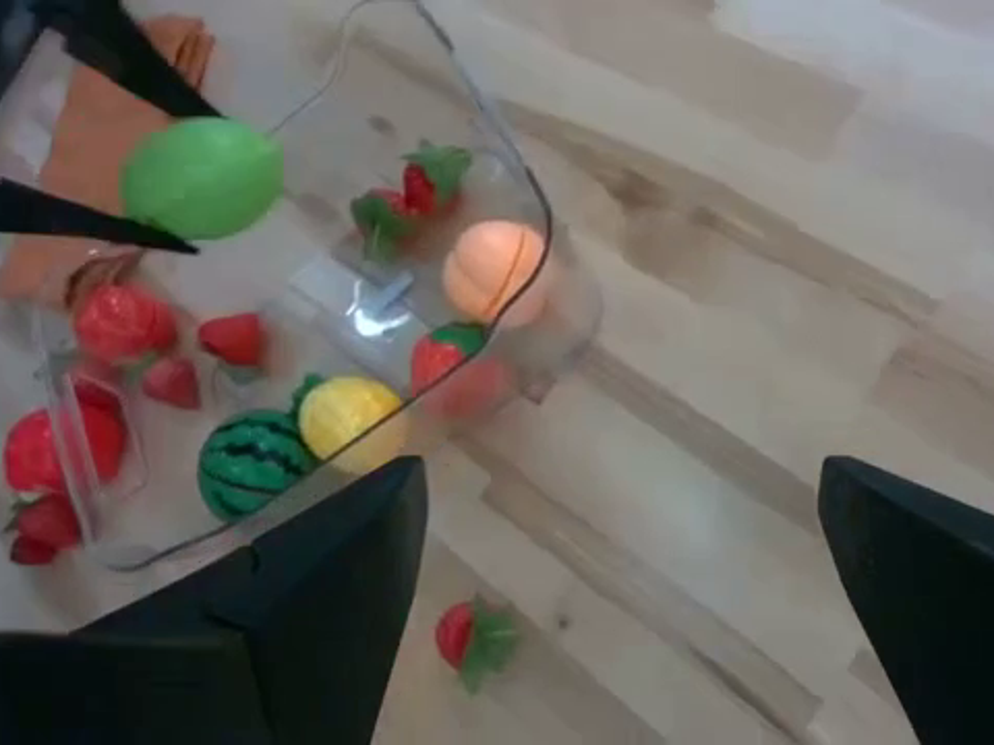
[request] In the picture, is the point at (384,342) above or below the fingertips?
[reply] In the picture, the point at (384,342) is above the fingertips.
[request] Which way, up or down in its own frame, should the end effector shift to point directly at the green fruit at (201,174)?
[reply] The gripper should go up.
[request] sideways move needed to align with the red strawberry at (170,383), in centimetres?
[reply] Should be 26.1 cm left.
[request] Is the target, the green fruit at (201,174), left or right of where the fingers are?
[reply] The green fruit at (201,174)? left.
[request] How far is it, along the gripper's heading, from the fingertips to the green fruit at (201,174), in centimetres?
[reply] It's 16.5 cm.
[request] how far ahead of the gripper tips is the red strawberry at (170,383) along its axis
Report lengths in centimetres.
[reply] 28.3 cm ahead.
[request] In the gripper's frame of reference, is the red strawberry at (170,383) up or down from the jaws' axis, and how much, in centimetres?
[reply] It's 9.4 cm down.
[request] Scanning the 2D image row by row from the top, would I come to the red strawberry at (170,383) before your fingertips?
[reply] Yes.
